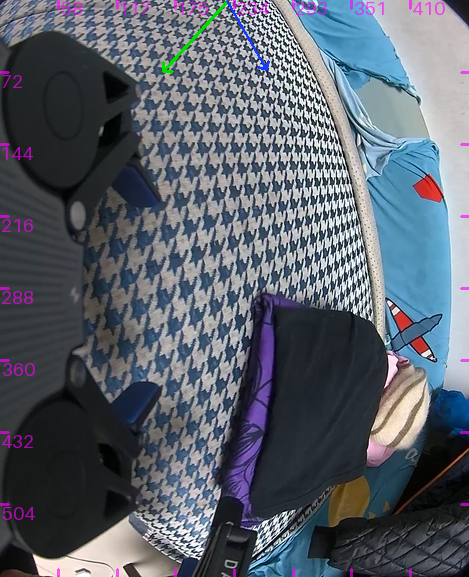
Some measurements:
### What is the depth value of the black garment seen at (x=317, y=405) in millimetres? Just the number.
265

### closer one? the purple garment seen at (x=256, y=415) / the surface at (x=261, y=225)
purple garment seen at (x=256, y=415)

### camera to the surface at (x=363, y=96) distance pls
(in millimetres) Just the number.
360

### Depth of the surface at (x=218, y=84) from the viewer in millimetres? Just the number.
248

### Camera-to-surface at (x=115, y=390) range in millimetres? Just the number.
198

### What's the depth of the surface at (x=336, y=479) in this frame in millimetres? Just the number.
289

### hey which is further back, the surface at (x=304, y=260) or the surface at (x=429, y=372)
surface at (x=429, y=372)

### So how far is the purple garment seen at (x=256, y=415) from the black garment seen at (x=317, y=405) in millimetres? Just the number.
75

